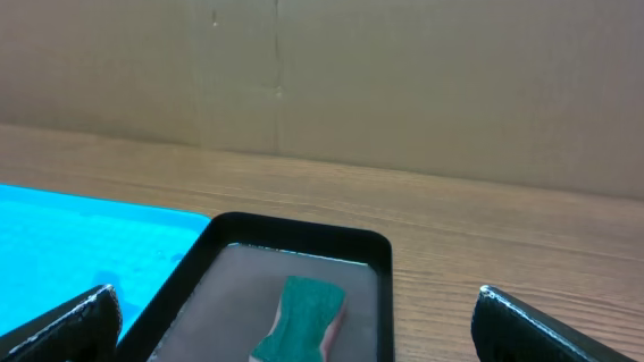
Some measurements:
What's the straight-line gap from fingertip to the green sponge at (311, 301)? Around 224 mm to the green sponge at (311, 301).
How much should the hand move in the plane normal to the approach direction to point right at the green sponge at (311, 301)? Shift 13 mm right and 155 mm down.
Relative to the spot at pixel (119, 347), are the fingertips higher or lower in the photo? In the photo, the fingertips appear higher than the spot at pixel (119, 347).
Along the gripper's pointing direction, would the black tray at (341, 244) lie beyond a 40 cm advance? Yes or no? no
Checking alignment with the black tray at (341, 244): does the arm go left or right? Right, no doubt.
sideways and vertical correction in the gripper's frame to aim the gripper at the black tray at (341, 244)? It's 48 mm right and 161 mm down.
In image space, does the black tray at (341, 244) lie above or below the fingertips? The black tray at (341, 244) appears above the fingertips in the picture.
